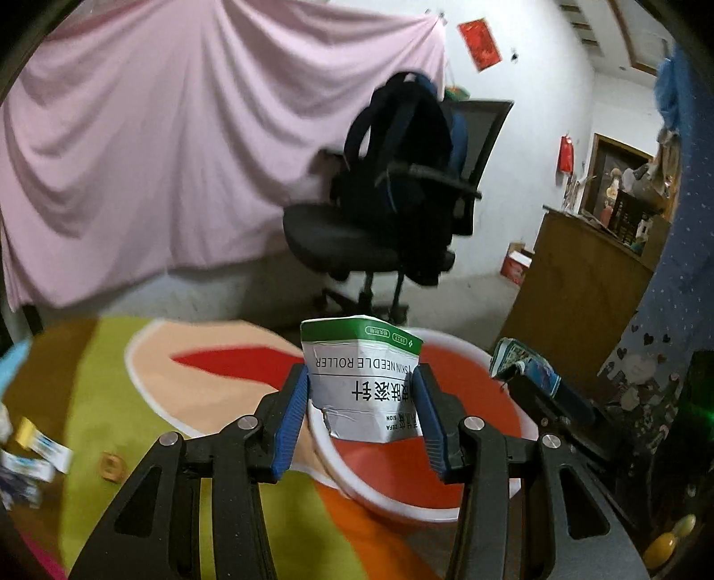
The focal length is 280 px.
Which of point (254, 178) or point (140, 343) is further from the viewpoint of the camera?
point (254, 178)

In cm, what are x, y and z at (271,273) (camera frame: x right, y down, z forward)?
(-35.8, -11.3, 107.9)

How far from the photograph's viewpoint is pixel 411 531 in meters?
0.165

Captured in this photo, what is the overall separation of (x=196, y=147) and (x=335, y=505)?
0.954 meters

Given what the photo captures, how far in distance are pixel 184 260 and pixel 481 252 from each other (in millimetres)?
1848

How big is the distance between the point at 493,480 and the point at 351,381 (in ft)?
0.214

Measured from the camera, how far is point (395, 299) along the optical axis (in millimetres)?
633

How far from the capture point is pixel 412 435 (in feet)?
0.340

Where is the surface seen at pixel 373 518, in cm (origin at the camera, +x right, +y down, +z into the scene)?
(1.2, 17.6, 17.1)

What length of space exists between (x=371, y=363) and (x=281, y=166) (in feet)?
3.033

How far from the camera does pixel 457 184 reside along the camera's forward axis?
470mm

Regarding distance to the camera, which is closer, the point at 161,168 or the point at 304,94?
the point at 161,168

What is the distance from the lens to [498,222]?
1.795 meters

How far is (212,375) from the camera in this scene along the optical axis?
0.699ft

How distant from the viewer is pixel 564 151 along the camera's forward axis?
1.785m

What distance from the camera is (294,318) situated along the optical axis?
1.165 m

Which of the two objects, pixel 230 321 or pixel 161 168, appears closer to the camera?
pixel 161 168
